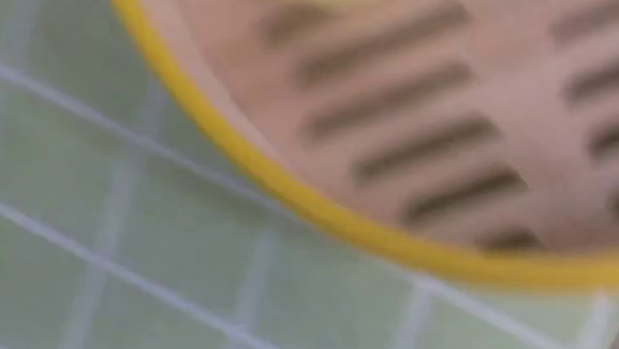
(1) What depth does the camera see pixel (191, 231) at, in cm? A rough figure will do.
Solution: 32 cm
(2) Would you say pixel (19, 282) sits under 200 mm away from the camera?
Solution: no
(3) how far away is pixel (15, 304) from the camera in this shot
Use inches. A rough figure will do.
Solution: 13 in
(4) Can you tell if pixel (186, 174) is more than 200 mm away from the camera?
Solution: yes
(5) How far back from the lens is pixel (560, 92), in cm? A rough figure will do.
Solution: 24 cm
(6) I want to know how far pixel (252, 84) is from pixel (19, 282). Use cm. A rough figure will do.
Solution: 14 cm
